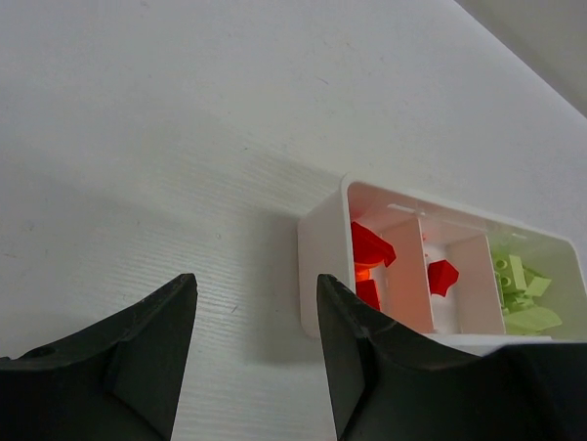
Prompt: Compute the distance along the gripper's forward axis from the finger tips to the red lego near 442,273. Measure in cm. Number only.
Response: 9.0

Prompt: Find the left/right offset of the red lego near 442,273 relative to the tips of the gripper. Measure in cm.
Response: right: 14.0

